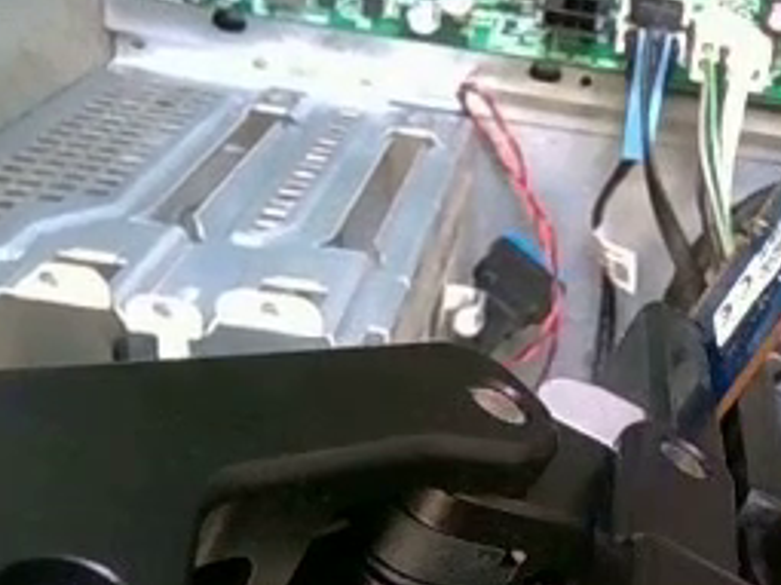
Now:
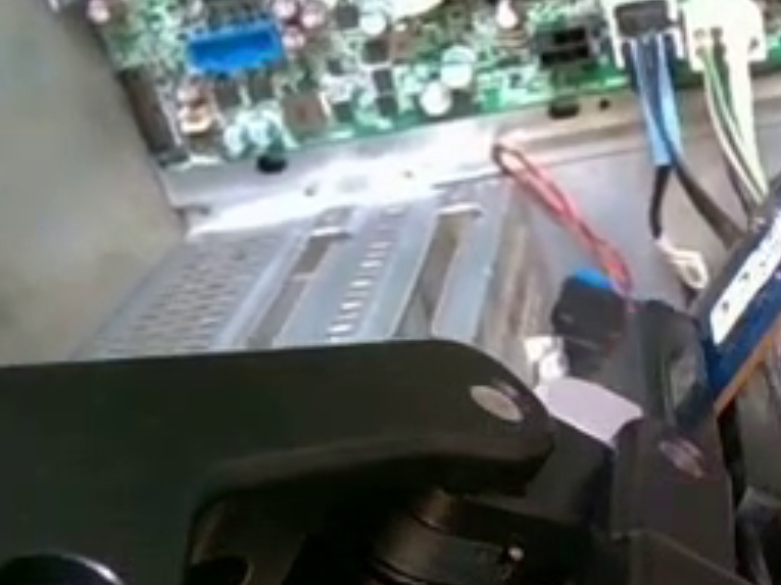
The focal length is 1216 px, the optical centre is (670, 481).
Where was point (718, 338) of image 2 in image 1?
[720, 341]
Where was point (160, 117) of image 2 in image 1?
out of view
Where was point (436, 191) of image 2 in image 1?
[392, 108]
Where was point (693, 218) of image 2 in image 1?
[642, 219]
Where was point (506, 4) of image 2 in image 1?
out of view
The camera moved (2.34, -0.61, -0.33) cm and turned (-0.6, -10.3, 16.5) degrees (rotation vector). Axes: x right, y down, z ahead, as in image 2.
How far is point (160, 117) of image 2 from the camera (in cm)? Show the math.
Match in image 1: out of view, so can't triangulate
Depth by eye: about 32.4 cm
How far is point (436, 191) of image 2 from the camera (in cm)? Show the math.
Match in image 1: (392, 108)
Lens distortion: small
Without the rotation = (392, 108) rotated by (0.6, 10.3, -16.5) degrees = (519, 167)
Shift in x = 519 - 436 = 83 px
Pixels from centre = 519 - 670 = -151 px
Depth = (focal length * move right - pixels from centre * move ahead) / shift = (1216 * 2.34 - (-151) * (-0.33)) / 83 = (2845.44 - 49.83) / 83 = 2795.61 / 83 = 33.7 cm
